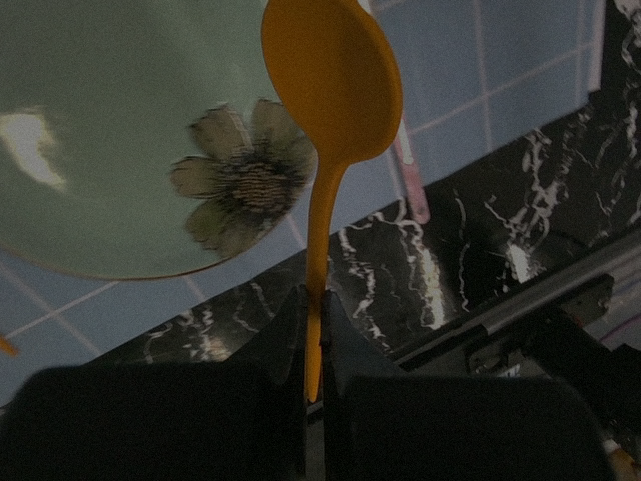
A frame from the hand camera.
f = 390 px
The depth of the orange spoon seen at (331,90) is 3.8 in.
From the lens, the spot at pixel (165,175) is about 8.8 in away.
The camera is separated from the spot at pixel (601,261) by 17.3 in.
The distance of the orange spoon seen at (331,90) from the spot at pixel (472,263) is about 12.2 in.
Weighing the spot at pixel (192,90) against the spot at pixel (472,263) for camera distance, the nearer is the spot at pixel (192,90).
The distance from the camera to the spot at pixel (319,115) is 4.0 in.
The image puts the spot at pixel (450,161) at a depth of 11.8 in.
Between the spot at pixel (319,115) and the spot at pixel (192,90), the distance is 5.3 in.
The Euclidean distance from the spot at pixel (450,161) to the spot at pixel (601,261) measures 10.7 in.
